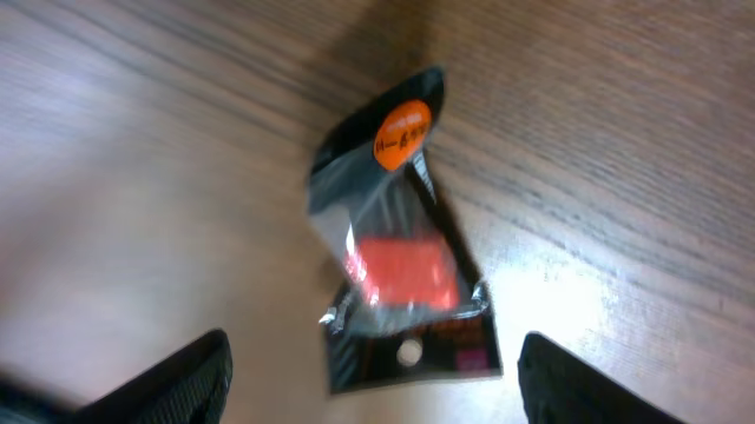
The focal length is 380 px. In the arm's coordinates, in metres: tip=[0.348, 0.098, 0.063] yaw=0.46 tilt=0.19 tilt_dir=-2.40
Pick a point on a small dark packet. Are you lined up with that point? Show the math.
Small dark packet: pixel (405, 240)
Where the gripper would land: (401, 240)
Error right in the image ≈ 0.001 m
Error up in the image ≈ -0.002 m
Image right, in the arm's axes = (cos(yaw), sin(yaw)) = (cos(0.46), sin(0.46)) = (0.896, 0.444)
Image up, in the arm's axes = (-sin(yaw), cos(yaw)) = (-0.444, 0.896)
Move = error right × image right + error up × image up = 0.001 × (0.896, 0.444) + (-0.002) × (-0.444, 0.896) = (0.002, -0.001) m
Target = tip + move = (0.348, 0.098) + (0.002, -0.001) = (0.350, 0.097) m
Length of the move = √(0.002² + (-0.001)²) = 0.002 m
Lined up (within 0.02 m)? 0.002 < 0.02, so yes
